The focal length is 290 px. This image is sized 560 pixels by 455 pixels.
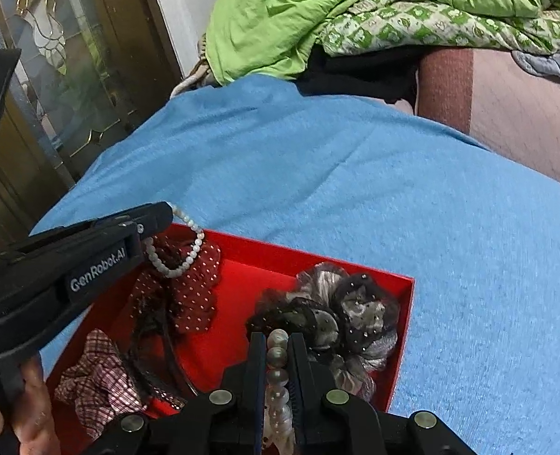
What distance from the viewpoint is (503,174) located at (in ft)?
1.044

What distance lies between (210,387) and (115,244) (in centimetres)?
13.5

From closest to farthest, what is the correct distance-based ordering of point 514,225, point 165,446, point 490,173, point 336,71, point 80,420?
point 165,446
point 80,420
point 514,225
point 490,173
point 336,71

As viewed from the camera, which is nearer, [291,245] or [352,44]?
[291,245]

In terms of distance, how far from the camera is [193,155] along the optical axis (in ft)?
1.368

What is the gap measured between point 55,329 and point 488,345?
26.3cm

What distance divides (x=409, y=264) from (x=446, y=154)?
226mm

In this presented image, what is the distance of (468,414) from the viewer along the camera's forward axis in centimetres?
13.4

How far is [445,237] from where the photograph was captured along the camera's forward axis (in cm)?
25.1

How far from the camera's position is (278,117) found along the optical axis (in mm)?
456

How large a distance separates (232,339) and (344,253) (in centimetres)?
12.3

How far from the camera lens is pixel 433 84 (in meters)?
0.415

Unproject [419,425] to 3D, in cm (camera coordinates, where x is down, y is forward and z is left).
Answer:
(5.2, 5.7, -3.9)

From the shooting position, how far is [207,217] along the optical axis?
309 millimetres

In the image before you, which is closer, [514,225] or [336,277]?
[336,277]

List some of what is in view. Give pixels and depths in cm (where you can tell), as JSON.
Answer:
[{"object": "pink plaid scrunchie", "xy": [100, 383], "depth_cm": 15.3}, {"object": "blue cloth", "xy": [487, 248], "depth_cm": 23.3}, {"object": "red box", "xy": [398, 346], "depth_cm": 15.2}, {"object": "bracelet", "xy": [184, 255]}, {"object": "dark red dotted scrunchie", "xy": [196, 295], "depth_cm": 20.8}]

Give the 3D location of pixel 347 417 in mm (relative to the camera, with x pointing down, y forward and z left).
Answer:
(50, 63, -19)

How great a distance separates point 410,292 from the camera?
6.99 inches
